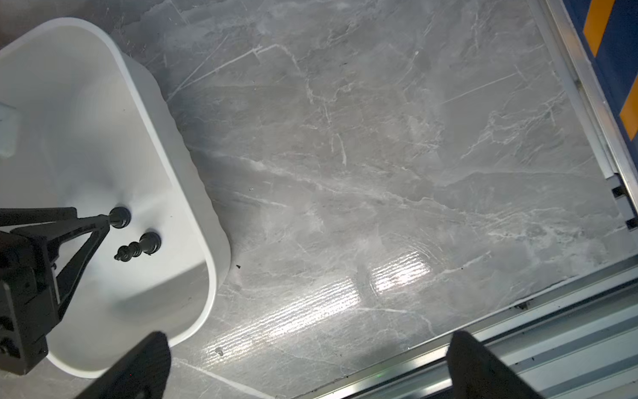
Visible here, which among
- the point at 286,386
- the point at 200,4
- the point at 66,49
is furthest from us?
the point at 286,386

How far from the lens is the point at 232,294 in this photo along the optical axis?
282 mm

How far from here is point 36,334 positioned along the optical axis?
0.528 feet

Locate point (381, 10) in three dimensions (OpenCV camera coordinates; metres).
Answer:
(0.055, -0.155, 0.245)

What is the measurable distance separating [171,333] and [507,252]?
28.9 centimetres

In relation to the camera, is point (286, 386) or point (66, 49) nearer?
point (66, 49)

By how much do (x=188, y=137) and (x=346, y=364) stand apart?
0.250m

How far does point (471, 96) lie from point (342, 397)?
0.946 feet

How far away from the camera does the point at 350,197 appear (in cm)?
26.5

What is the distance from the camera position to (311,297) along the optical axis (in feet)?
0.911

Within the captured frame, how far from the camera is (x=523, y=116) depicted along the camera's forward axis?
0.249m

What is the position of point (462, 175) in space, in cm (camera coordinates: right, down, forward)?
(12.5, -2.1, 25.7)

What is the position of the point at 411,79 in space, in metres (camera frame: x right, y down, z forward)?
(0.080, -0.099, 0.250)

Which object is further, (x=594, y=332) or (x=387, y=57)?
(x=594, y=332)

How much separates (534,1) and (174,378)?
1.513 ft

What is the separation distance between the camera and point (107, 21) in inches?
10.21

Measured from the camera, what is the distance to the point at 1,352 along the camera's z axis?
15.5cm

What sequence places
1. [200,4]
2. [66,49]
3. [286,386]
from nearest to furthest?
[66,49] → [200,4] → [286,386]

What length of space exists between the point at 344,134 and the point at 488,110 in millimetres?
124

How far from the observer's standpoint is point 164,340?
0.093 metres

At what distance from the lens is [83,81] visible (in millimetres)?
256

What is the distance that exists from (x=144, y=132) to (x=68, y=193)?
99mm

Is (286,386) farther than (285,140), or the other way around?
(286,386)
